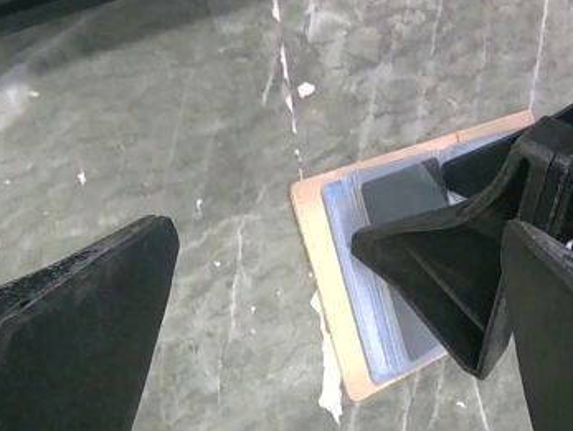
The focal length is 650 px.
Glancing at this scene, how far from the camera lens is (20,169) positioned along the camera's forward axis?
0.251m

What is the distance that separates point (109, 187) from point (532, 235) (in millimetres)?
179

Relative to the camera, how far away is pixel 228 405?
0.280 metres

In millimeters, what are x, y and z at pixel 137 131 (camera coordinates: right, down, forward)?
(-60, -35, 268)

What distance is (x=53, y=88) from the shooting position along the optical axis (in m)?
0.257

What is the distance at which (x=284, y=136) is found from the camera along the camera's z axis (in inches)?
11.59

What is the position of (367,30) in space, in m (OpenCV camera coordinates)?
(0.040, -0.092, 0.314)

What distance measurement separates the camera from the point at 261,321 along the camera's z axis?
287 millimetres

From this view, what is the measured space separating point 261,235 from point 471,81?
0.147 metres

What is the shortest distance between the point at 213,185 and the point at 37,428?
0.182m

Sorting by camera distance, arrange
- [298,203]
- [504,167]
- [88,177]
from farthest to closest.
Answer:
[298,203], [88,177], [504,167]

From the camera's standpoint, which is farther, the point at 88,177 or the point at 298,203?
the point at 298,203

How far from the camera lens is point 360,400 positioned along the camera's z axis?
0.305 metres

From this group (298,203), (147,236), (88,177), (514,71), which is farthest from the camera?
(514,71)

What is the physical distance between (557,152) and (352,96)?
0.147m

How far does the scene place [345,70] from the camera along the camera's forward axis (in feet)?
1.012

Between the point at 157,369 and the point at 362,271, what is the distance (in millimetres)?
101

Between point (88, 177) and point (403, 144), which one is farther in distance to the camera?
point (403, 144)

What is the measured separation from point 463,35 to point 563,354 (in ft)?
0.868

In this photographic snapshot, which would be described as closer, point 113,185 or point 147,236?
point 147,236

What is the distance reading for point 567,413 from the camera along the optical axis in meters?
0.108

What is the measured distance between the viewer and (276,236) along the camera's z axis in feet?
0.955

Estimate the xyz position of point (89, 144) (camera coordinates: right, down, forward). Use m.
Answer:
(-0.076, -0.028, 0.261)
